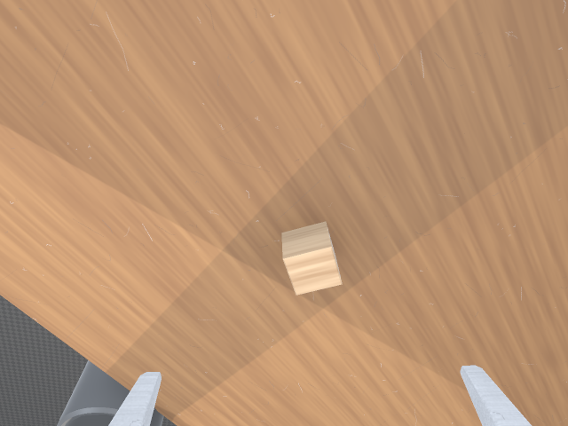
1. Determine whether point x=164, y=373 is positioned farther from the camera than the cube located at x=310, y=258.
yes
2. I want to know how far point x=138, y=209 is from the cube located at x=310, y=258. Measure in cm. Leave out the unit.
11.8
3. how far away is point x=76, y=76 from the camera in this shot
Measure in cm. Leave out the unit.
22.0
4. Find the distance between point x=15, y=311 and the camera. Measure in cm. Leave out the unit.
122.3
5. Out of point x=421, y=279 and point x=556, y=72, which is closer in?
point x=556, y=72
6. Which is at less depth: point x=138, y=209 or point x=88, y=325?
point x=138, y=209
